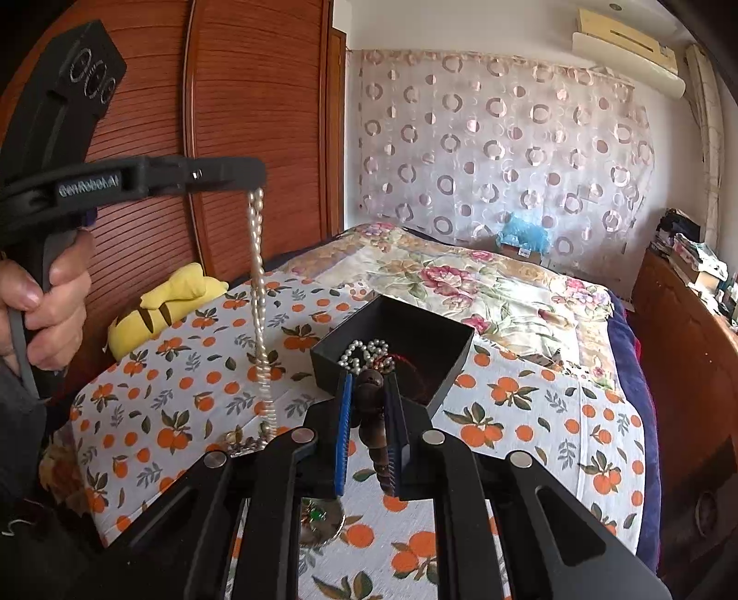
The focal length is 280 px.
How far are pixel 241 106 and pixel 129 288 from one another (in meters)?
0.742

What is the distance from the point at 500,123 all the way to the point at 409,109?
677 millimetres

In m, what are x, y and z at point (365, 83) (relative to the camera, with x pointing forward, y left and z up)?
(1.710, 0.014, 1.798)

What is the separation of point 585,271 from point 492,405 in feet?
6.394

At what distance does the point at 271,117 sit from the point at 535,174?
1.654 metres

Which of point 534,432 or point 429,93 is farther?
point 429,93

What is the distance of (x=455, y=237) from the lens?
2043mm

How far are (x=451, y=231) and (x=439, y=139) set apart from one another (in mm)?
708

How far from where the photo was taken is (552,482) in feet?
0.174

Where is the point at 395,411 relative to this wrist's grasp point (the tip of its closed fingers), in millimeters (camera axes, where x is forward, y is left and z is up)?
(-38, -8, 3)

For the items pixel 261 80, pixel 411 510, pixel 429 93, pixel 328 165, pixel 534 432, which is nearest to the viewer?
pixel 411 510

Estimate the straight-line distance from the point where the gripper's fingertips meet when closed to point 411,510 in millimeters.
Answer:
145

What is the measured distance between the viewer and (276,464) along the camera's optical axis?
65 mm

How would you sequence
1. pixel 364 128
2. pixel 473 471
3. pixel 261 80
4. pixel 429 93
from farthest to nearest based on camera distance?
pixel 364 128, pixel 429 93, pixel 261 80, pixel 473 471

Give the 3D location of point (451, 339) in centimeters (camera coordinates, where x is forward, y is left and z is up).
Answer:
(31.1, -9.5, -3.1)

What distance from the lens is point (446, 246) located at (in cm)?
141.9

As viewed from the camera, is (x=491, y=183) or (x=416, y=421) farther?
(x=491, y=183)

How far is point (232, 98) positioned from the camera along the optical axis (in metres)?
0.709

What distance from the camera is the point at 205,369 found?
317 mm

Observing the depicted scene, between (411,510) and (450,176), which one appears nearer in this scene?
(411,510)

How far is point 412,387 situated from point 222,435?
0.681 ft

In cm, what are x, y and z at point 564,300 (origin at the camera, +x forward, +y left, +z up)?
(100.6, -84.6, 4.7)

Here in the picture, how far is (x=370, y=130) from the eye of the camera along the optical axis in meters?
1.925

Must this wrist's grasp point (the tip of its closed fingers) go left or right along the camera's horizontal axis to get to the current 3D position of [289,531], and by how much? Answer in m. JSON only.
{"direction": "left", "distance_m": 0.018}

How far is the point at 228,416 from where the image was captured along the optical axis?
0.864 ft

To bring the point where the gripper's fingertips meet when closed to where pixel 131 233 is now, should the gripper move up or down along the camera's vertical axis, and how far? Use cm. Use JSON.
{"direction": "up", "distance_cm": 27.7}

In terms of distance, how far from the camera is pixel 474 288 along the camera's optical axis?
3.504 ft
